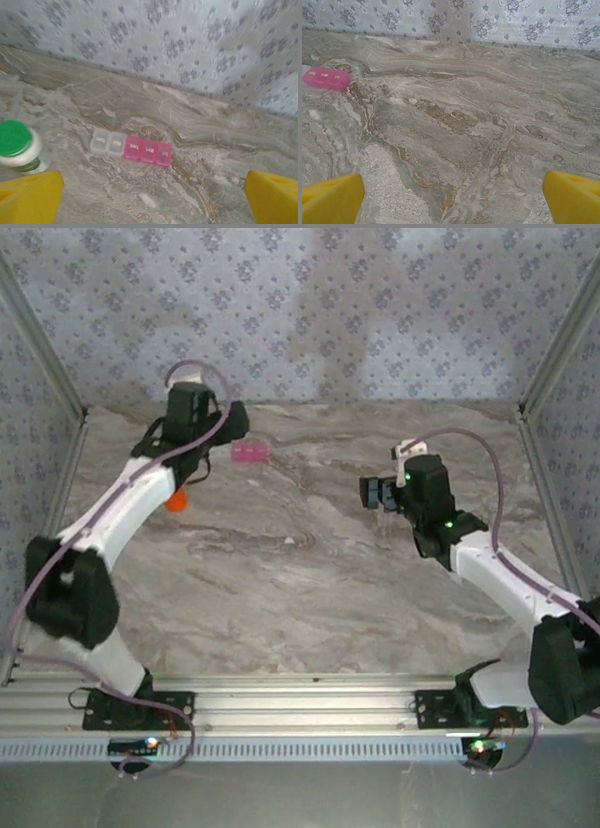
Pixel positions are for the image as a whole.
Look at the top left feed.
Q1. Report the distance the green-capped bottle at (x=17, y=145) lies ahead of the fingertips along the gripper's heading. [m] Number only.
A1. 0.097

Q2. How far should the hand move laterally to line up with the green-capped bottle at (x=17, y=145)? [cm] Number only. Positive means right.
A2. -15.3

